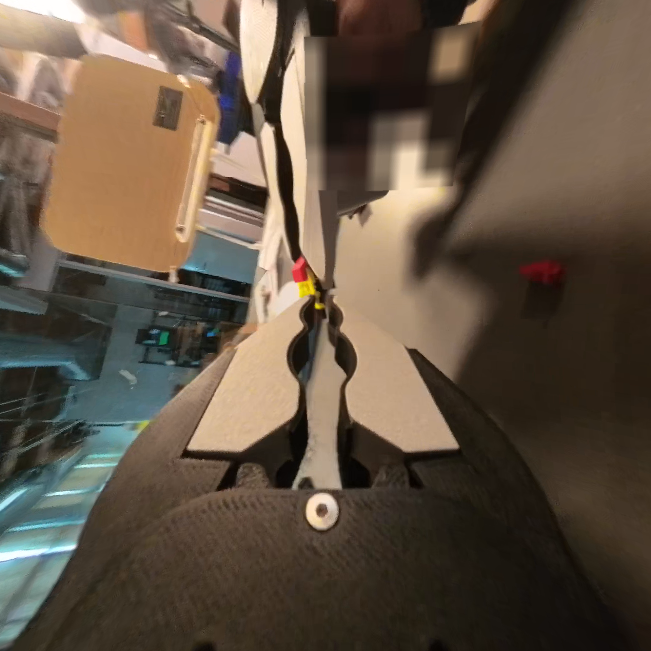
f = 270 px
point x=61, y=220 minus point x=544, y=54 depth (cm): 34.2
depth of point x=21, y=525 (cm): 416.4
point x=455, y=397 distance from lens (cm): 7.8
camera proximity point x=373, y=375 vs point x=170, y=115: point x=373, y=375
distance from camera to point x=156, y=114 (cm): 47.7
